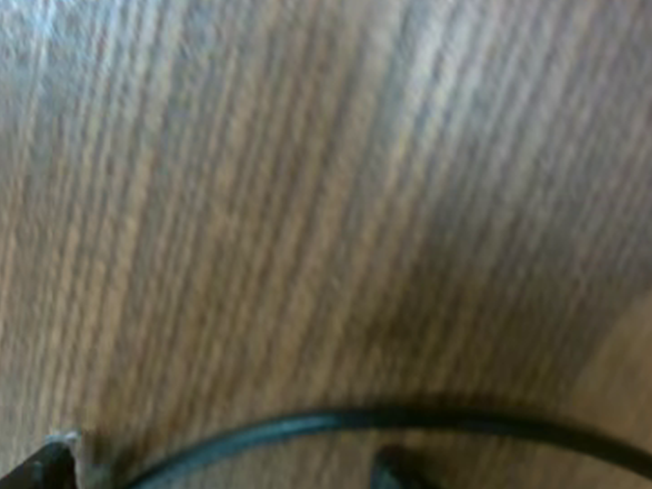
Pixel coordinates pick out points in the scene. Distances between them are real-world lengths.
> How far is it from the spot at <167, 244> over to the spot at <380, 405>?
approx. 4.4 cm
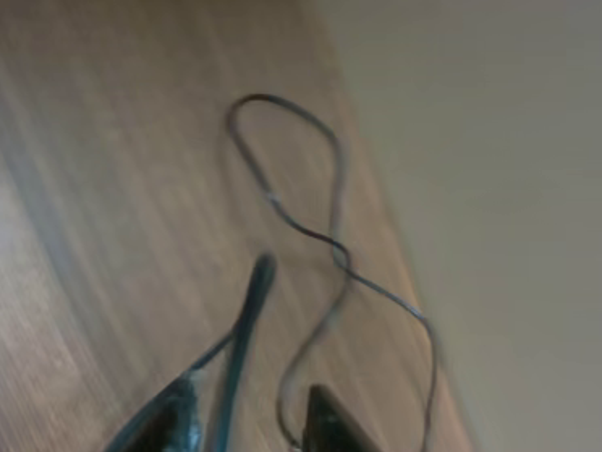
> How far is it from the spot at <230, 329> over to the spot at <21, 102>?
approx. 18.4 cm
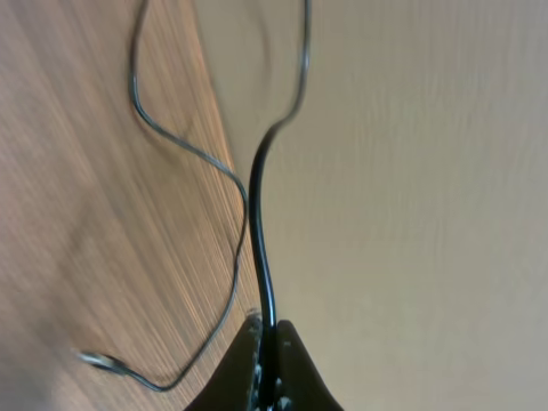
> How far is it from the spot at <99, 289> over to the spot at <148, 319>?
approx. 4.8 cm
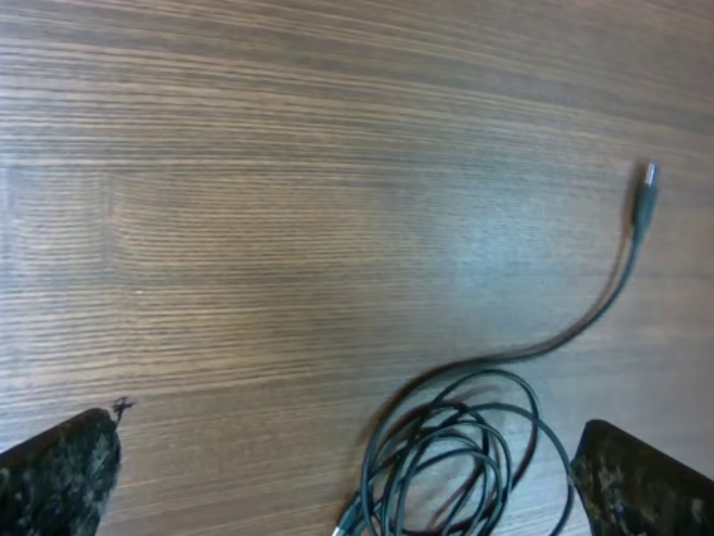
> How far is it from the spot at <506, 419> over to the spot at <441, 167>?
approx. 17.0 cm
